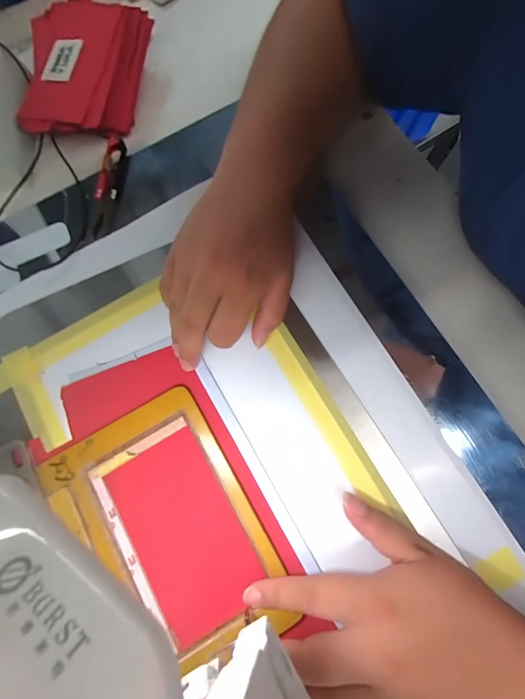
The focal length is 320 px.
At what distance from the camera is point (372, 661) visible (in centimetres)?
19.1

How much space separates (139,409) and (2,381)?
12.7cm

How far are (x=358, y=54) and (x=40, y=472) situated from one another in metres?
0.444

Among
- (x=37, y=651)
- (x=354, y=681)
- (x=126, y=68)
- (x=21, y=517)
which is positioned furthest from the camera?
(x=126, y=68)

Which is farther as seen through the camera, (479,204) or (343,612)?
(479,204)

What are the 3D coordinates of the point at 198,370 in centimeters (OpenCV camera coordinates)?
(-5.5, 1.8, 27.7)

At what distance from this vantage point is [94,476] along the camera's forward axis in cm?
26.0

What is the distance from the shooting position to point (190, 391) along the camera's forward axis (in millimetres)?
275

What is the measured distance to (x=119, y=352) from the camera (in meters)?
0.284

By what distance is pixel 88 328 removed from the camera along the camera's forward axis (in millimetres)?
290

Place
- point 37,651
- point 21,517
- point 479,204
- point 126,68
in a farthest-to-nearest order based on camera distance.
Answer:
point 126,68 > point 479,204 > point 21,517 > point 37,651

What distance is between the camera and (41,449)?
0.877ft

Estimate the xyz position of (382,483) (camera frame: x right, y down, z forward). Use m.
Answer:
(0.096, 0.108, 0.259)

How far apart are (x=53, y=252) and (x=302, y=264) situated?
24.1 cm

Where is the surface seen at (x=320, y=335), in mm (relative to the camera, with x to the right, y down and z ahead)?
(52, -13, 290)

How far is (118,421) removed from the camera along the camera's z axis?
269 millimetres

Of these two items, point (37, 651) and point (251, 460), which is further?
point (251, 460)

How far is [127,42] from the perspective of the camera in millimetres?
356

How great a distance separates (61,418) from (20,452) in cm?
3.6

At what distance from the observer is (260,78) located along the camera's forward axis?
0.291 meters

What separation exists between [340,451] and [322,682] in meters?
0.140

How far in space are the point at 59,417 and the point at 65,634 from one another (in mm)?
236

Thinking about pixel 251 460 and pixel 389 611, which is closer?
pixel 389 611
